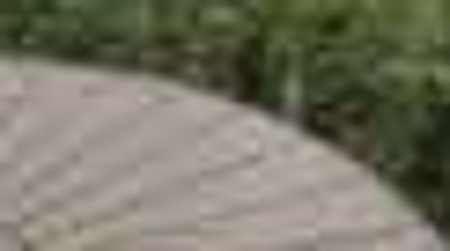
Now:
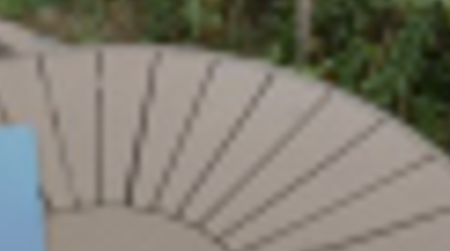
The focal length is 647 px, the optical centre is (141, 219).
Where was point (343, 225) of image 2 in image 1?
[204, 242]
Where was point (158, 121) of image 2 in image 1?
[14, 127]
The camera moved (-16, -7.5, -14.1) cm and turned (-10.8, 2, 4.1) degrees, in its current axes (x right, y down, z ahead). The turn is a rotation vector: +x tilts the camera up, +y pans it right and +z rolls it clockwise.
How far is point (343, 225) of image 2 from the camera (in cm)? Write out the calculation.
Same point in image 1: (204, 242)
Lens distortion: too large to triangulate
Estimated depth ≈ 57.5 cm
